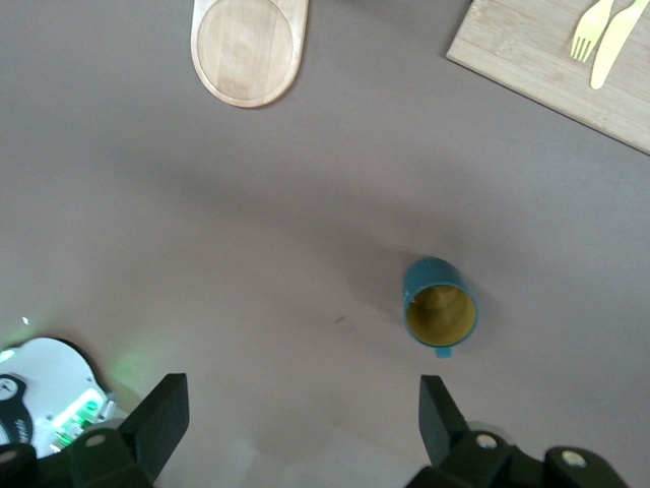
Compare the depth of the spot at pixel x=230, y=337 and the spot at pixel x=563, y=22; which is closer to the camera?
The spot at pixel x=563, y=22
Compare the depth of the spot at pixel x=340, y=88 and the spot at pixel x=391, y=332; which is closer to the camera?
The spot at pixel x=340, y=88
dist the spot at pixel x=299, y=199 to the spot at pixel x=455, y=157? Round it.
Roughly 0.21m
